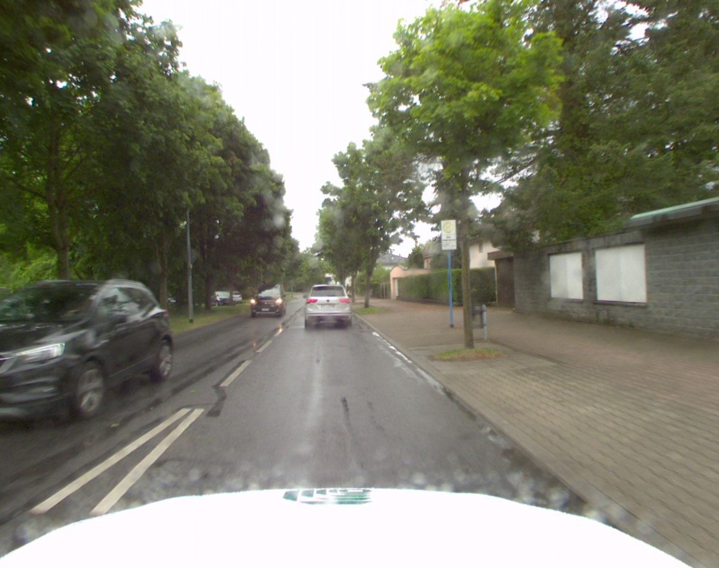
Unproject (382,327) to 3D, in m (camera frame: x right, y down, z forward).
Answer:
(0.72, 1.51, 19.03)

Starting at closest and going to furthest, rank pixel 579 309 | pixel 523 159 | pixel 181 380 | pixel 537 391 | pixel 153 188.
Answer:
pixel 537 391 → pixel 181 380 → pixel 579 309 → pixel 153 188 → pixel 523 159

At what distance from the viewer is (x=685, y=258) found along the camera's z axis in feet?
37.9

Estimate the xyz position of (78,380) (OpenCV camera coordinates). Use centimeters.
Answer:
(-337, 114, 621)

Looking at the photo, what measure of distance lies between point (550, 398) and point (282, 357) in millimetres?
6013

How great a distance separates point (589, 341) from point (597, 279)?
431 cm

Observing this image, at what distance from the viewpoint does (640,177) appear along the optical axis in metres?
17.1

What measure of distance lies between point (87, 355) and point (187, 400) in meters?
1.40

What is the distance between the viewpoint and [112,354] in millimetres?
6677

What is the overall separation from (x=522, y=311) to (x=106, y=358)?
55.4 feet

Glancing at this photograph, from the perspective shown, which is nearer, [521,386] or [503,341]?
[521,386]

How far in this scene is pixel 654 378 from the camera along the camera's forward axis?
297 inches

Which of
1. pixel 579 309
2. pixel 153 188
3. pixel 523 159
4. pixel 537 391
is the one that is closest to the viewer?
pixel 537 391

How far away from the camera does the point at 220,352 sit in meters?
12.4

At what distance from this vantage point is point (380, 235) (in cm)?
3331

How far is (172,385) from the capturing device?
8075 mm

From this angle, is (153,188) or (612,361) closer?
(612,361)

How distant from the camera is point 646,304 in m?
13.0

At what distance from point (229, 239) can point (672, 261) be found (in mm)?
29088

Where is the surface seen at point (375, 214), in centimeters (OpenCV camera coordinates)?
(91, -452, 3590)

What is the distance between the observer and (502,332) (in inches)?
564

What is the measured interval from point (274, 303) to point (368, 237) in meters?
8.92

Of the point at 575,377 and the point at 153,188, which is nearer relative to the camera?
the point at 575,377
